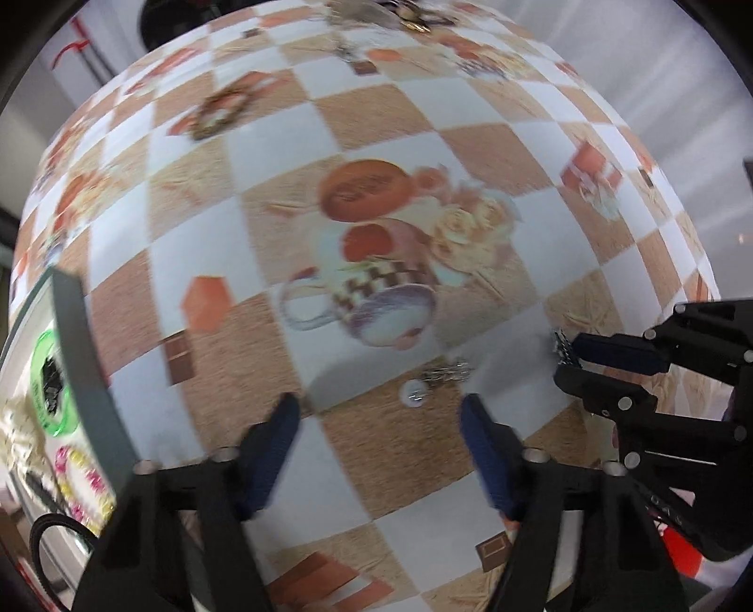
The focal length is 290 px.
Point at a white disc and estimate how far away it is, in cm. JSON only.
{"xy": [414, 390], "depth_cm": 13.1}
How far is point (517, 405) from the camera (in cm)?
13.5
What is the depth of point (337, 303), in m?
0.136
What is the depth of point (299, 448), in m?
0.124
